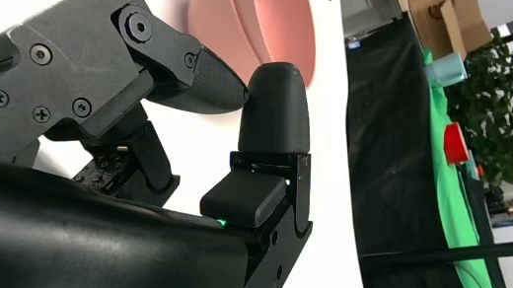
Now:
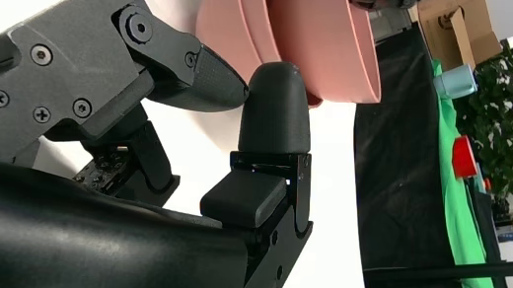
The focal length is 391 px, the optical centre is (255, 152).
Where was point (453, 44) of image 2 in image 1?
[443, 33]
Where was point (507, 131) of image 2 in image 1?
[499, 119]
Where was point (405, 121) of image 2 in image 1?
[397, 110]
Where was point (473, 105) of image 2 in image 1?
[465, 94]
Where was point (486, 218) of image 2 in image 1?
[479, 203]
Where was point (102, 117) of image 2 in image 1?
on the gripper
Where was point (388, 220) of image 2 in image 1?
[382, 207]
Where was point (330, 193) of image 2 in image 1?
[324, 179]
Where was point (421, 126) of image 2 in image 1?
[413, 114]
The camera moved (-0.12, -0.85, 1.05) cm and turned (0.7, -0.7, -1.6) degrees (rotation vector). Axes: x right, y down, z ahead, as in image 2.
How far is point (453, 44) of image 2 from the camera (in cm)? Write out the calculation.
Match in image 1: (443, 33)
Lens distortion: small
With the camera's turn undone = (443, 33) rotated by (-0.7, 0.7, 1.6) degrees = (451, 43)
Shift in x = 451 − 453 = -2 px, too small to triangulate
Depth by eye ≈ 178.6 cm
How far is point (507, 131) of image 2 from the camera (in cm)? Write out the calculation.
Match in image 1: (499, 119)
Lens distortion: small
With the camera's turn undone = (499, 119) rotated by (-0.7, 0.7, 1.6) degrees = (506, 131)
Shift in x = 506 − 507 = -1 px, too small to triangulate
Depth by eye ≈ 318.7 cm
